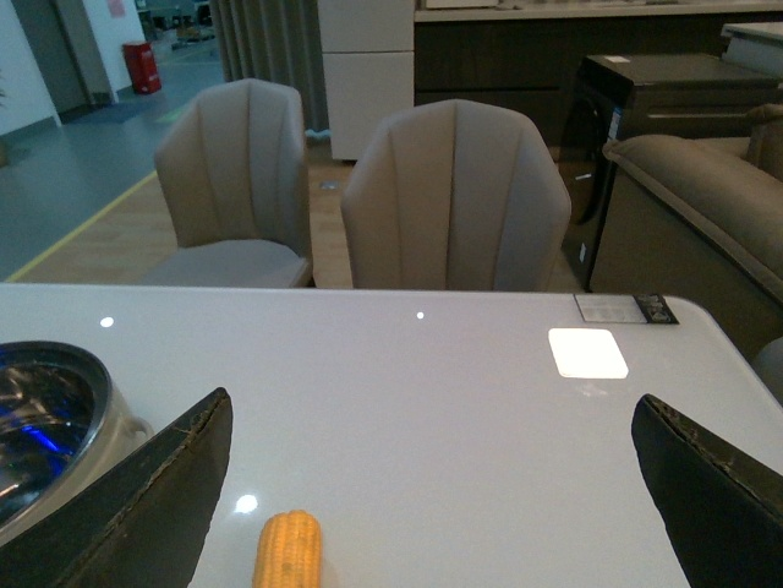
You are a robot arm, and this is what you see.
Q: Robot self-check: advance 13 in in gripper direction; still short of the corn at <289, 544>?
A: No.
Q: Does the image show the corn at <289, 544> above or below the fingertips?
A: Below.
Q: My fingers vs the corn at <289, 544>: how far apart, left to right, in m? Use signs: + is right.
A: -0.088
